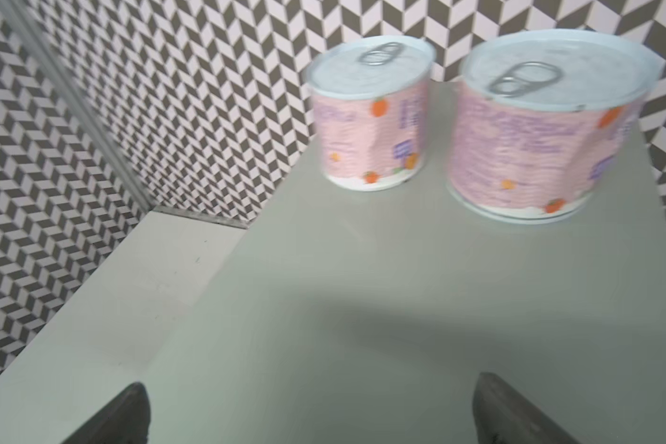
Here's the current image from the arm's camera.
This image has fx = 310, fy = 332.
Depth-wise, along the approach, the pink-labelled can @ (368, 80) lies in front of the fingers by 12.6 cm.
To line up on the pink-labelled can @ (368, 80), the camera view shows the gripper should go up.
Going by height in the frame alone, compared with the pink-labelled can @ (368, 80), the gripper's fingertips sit lower.
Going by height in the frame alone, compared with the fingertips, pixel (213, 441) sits lower.
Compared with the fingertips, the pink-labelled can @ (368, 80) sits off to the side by 3.9 cm right.
